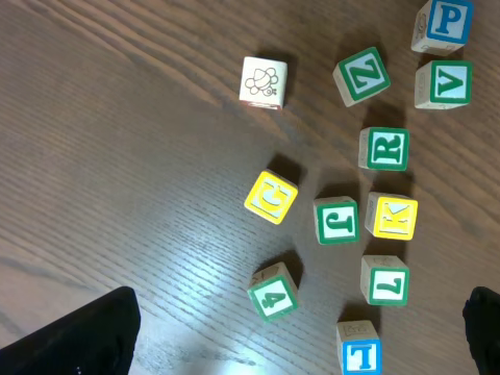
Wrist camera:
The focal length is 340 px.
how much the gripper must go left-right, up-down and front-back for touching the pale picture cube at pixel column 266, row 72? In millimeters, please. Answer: left by 23, up by 41 and forward by 177
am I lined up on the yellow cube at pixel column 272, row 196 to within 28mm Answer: No.
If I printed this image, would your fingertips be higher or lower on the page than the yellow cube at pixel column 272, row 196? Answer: Lower.
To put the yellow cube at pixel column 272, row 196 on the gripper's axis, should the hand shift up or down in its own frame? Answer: down
